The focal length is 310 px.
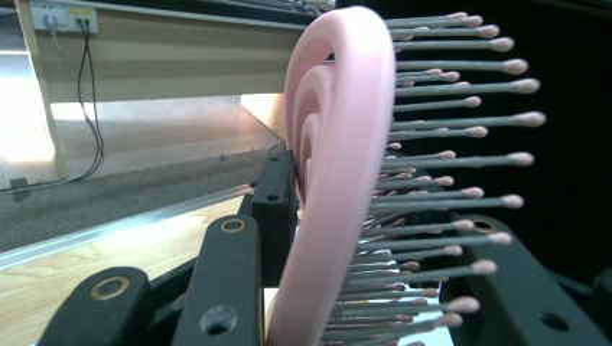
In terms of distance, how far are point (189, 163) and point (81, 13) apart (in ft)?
2.420

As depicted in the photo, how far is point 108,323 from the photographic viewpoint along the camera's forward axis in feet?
0.164

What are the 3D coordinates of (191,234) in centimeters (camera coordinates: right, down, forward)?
(-13.8, 7.4, 37.7)

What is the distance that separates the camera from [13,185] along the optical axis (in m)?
1.227

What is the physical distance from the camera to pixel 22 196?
3.902ft

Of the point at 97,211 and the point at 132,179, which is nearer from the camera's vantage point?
the point at 97,211

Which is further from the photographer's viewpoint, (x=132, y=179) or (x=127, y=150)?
(x=127, y=150)

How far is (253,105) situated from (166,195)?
0.947 metres

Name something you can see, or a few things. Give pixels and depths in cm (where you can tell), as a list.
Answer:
- bristles (477, 133)
- brush (332, 173): 4.9 cm

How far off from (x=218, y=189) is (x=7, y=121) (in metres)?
1.140

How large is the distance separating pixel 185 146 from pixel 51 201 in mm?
641

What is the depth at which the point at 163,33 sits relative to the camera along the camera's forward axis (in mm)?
1237

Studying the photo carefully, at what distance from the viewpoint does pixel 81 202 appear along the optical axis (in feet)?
4.011

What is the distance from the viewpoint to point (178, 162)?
5.105 feet

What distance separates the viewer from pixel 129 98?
4.204 ft

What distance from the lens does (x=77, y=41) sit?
107.8 centimetres

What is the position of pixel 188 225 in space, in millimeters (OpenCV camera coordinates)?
(-146, 65, 389)

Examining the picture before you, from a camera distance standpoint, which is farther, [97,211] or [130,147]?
[130,147]
